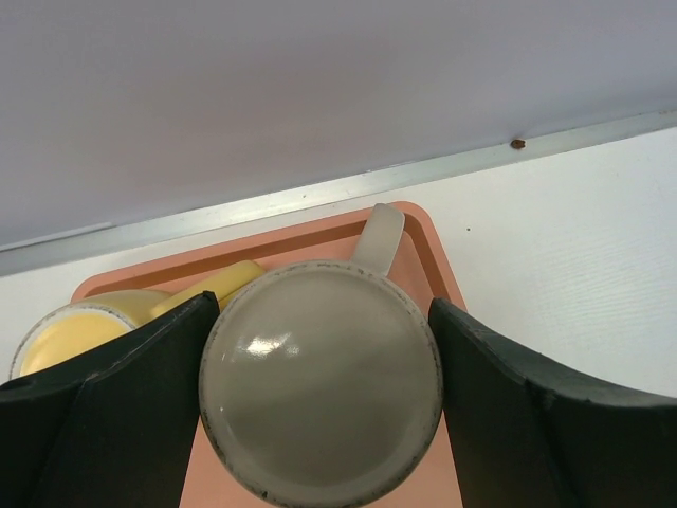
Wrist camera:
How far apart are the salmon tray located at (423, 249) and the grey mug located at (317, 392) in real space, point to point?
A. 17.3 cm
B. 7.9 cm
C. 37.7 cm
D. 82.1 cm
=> A
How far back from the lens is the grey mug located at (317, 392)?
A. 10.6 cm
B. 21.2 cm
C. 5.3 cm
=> A
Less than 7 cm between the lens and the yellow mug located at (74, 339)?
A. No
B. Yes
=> A
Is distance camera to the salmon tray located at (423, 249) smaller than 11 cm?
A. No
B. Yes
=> A
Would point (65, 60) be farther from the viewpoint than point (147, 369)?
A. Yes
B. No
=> A
